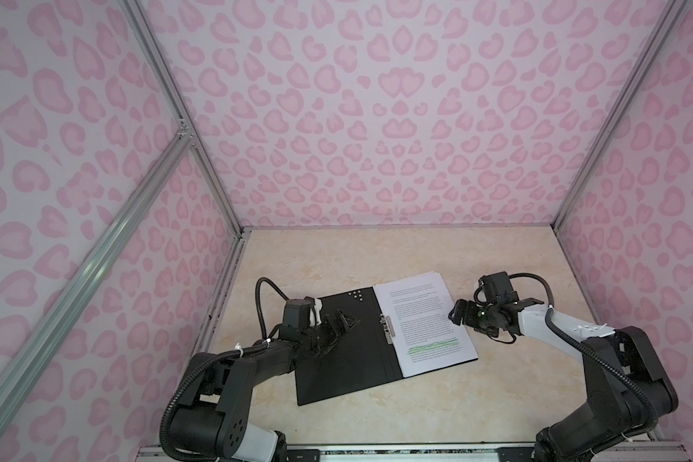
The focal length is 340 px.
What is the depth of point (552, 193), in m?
1.169
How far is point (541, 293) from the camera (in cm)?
105.8
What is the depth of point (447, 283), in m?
1.069
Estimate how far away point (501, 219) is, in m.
1.254
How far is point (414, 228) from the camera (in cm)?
123.3
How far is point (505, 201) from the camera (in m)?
1.189
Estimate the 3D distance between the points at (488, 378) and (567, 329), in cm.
39.3
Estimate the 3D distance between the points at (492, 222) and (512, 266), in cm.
21.4
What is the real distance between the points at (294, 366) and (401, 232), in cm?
66.9
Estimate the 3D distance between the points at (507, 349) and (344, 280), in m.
0.527
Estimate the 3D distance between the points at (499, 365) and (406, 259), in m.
0.449
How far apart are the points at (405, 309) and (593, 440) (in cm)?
55.1
